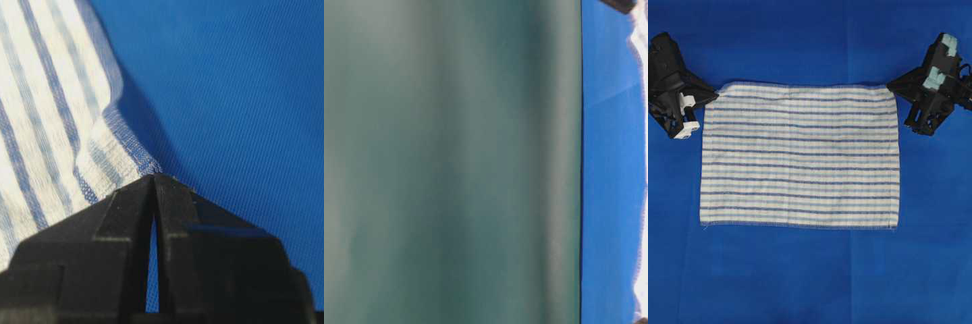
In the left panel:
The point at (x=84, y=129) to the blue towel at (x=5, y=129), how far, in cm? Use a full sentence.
The direct distance between the point at (x=84, y=129) and the blue towel at (x=5, y=129) works out to 3.6 centimeters.

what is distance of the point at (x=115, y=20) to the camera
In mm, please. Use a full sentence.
Along the camera's viewing axis, the point at (x=115, y=20) is 216 millimeters out.

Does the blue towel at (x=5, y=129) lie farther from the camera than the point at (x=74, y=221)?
yep

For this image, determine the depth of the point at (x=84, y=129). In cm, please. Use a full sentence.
The camera is separated from the point at (x=84, y=129) by 20.3 centimeters.

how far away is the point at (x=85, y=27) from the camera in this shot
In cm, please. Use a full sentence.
Seen from the camera, the point at (x=85, y=27) lies at a depth of 21.8 centimeters.

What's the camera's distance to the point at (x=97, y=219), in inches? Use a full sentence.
From the lens, the point at (x=97, y=219) is about 3.7 inches away.

